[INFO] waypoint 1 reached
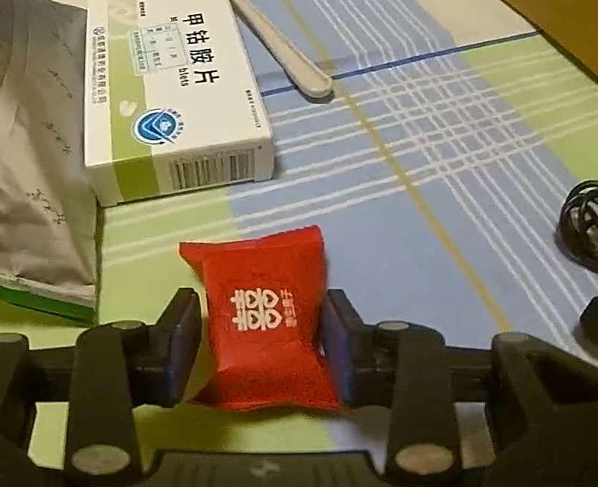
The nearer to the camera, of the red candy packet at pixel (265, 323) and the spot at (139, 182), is the red candy packet at pixel (265, 323).
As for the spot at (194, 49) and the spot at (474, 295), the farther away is the spot at (194, 49).
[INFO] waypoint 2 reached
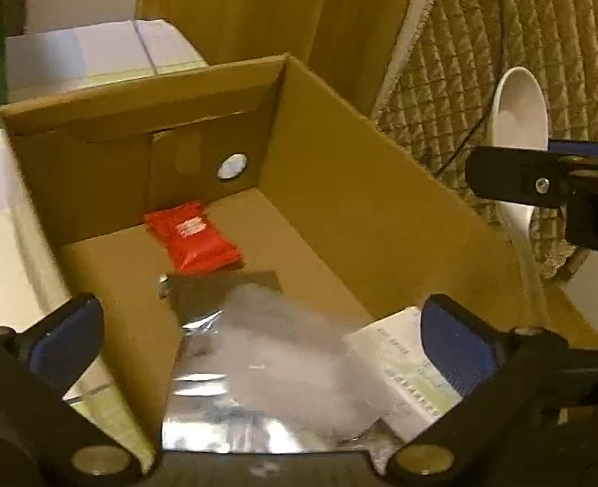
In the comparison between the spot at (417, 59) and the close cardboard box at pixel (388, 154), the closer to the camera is the close cardboard box at pixel (388, 154).
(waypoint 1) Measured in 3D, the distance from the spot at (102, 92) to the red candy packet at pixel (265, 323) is 5 inches.
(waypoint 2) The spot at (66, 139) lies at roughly 12 inches from the camera.
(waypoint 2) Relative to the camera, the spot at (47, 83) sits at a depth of 20 inches.
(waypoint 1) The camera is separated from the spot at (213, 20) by 9 inches.
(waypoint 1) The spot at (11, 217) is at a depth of 7 inches.
